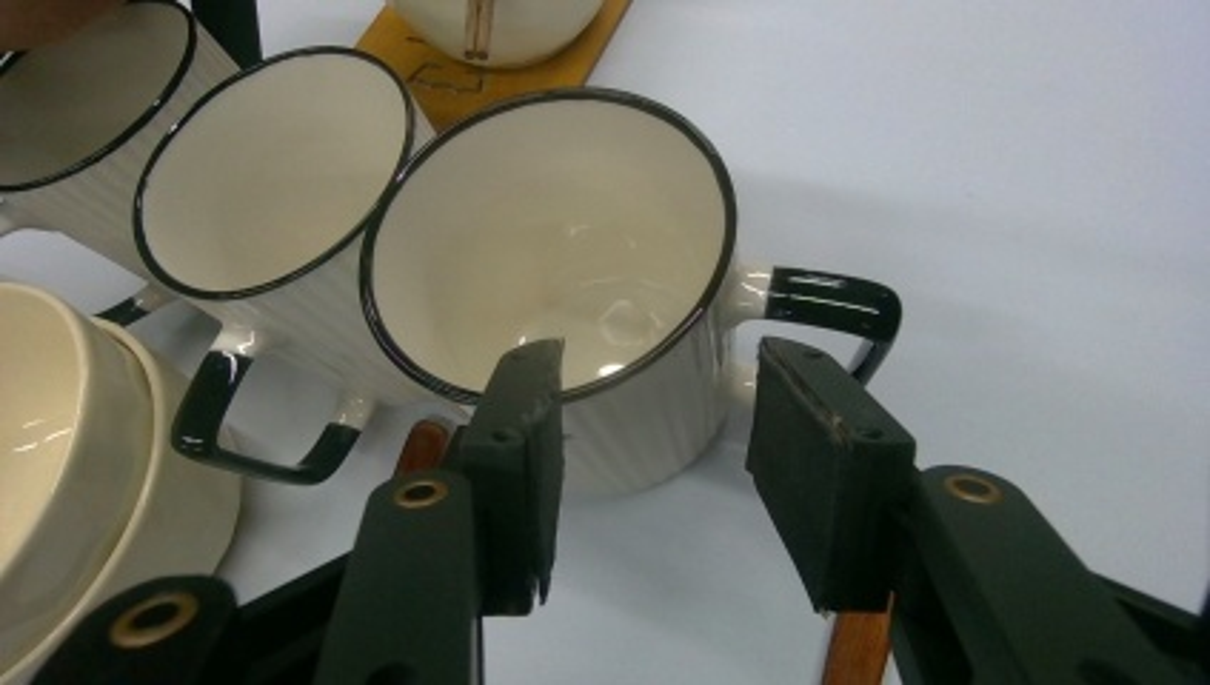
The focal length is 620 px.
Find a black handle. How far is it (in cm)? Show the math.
Position in the image: (851, 306)
Endpoints: (778, 268), (889, 344)
Span in pixels = √((889 − 778)² + (344 − 268)²) = 135 px
Actual span ≈ 2.9 cm
Distance from the camera = focal length × actual span / span in pixels = 620 × 2.9 / 135 = 13.3 cm
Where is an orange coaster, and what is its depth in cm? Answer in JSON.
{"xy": [452, 87], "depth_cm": 30.6}
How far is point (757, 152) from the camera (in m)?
0.257
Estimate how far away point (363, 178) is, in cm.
23.3
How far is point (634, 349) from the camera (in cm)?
22.2
